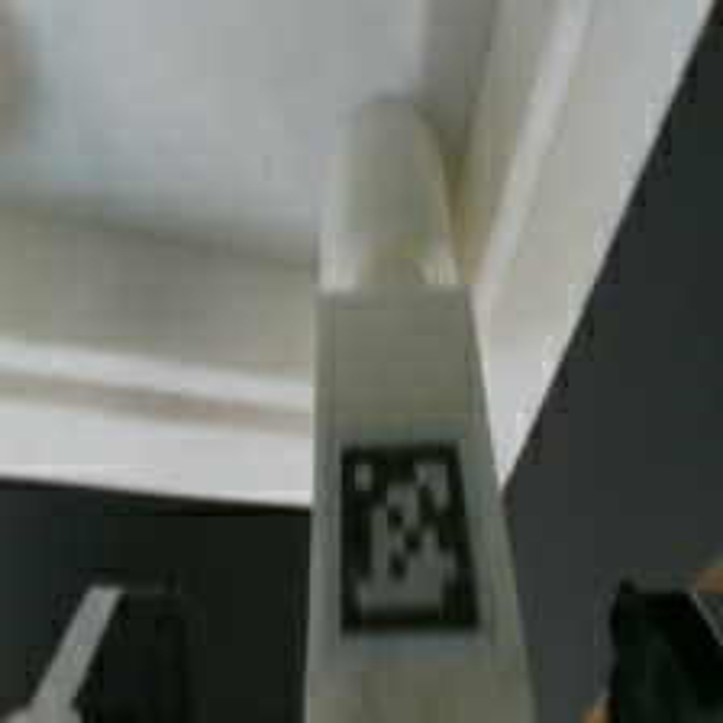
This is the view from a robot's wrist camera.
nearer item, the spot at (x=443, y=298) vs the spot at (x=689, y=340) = spot at (x=443, y=298)
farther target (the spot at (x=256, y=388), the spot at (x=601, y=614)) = spot at (x=601, y=614)
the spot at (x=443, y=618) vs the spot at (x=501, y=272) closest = spot at (x=443, y=618)
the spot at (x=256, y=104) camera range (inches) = 5
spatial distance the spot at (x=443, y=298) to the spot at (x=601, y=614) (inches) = 8
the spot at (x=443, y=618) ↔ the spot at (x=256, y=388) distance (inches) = 3
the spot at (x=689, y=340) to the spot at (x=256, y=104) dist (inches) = 6
